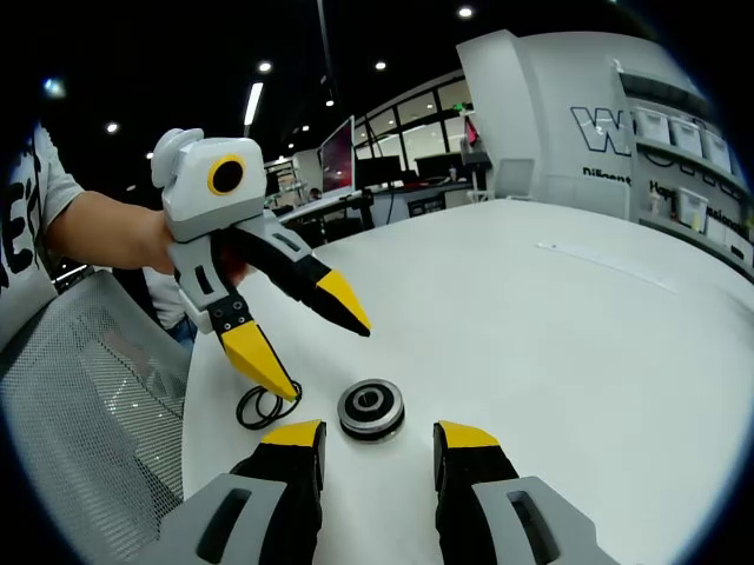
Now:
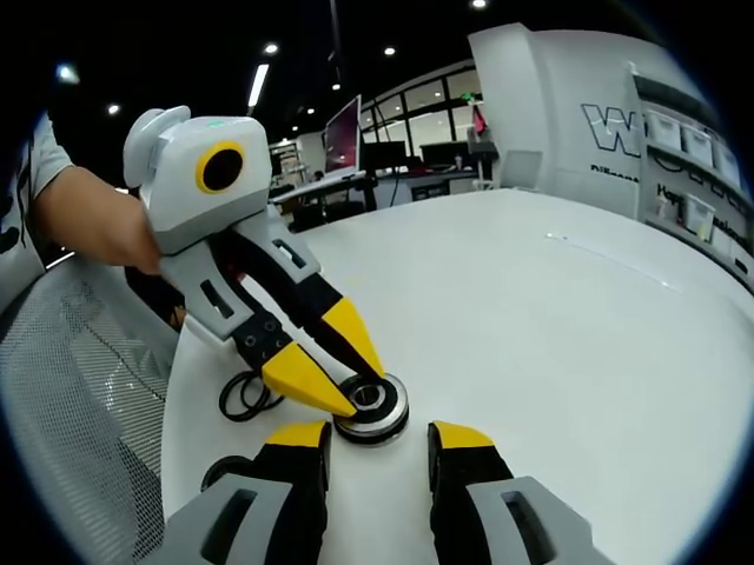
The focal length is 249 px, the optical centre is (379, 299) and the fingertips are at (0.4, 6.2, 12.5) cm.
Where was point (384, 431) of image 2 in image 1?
[382, 429]
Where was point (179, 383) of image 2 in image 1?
[196, 392]
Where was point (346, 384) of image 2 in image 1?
[352, 389]
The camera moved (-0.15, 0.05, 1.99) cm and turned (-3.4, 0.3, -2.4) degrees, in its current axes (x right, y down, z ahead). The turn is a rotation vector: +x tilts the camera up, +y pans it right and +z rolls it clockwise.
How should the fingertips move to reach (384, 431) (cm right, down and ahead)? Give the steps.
In image 1: (382, 429)
Lens distortion: small
With the camera's turn undone = (382, 429) rotated by (3.4, -0.3, 2.4) degrees = (376, 411)
Disparity in y = 411 - 431 = -20 px
Pixels from centre = 411 - 299 = 112 px
Depth = (focal length * move down - pixels from centre * move ahead) / disparity = (249 * 0.05 - 112 * 1.99) / (-20) = (12.45 - 222.88) / (-20) = -210.43 / (-20) = 10.5 cm
Right of the camera ~ 0.2 cm
Down from the camera ~ 6.2 cm
Offset = (right, down, depth) - fingertips = (0.2, 6.2, 10.5) - (0.4, 6.2, 12.5) = (-0.2, 0.0, -2.0) cm
Is that point where the fingertips would close? yes
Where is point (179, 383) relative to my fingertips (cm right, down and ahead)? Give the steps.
In image 1: (196, 392)
Lens distortion: too large to triangulate
Depth by eye ~ 16.9 cm
Right of the camera ~ -18.8 cm
Down from the camera ~ 7.9 cm
Offset = (right, down, depth) - fingertips = (-18.8, 7.9, 16.9) - (0.4, 6.2, 12.5) = (-19.2, 1.7, 4.4) cm
Is that point where the fingertips would close? no
